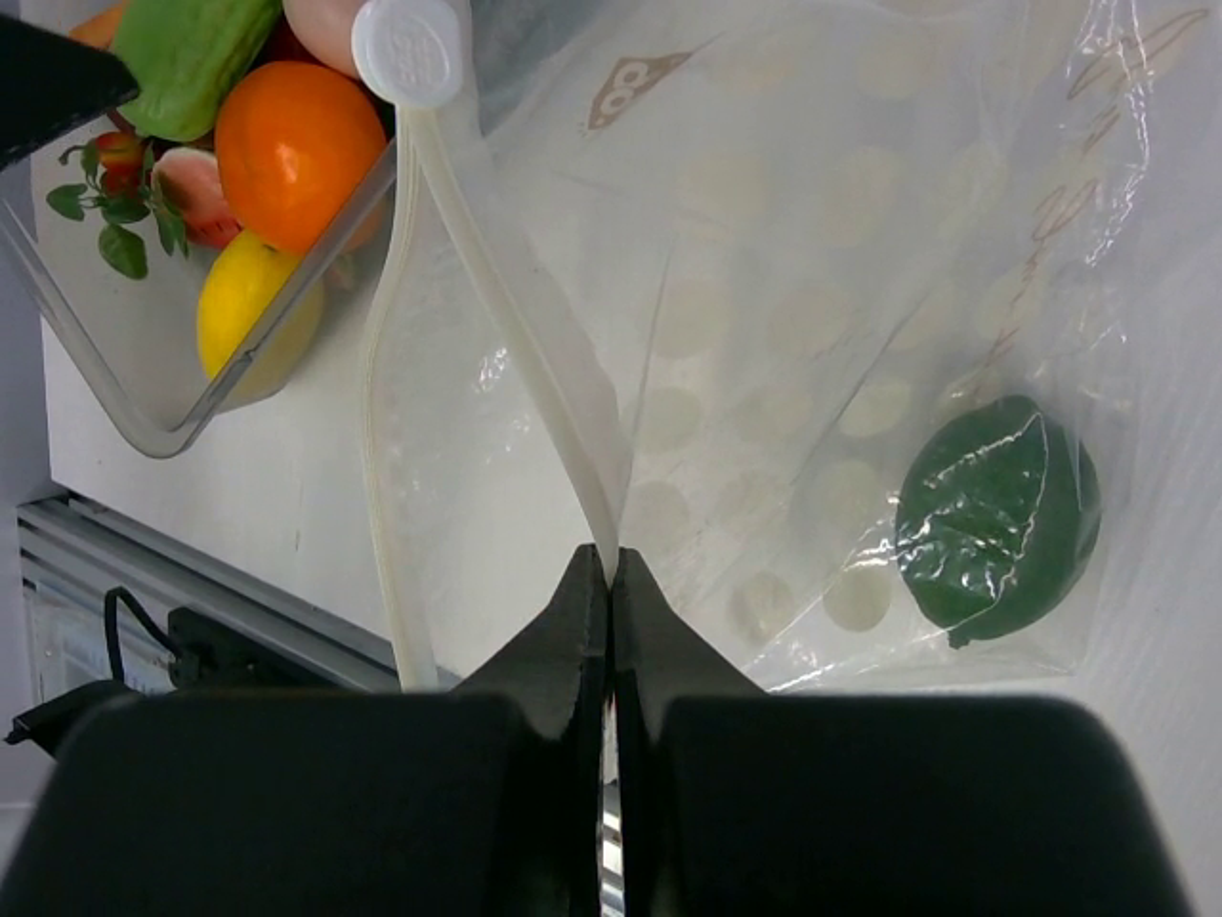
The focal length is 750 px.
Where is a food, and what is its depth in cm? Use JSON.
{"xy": [999, 497], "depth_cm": 29.1}
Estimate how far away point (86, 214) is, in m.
0.440
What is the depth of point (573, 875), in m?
0.067
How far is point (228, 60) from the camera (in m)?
0.316
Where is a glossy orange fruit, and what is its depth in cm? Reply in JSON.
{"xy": [298, 128], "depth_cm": 31.3}
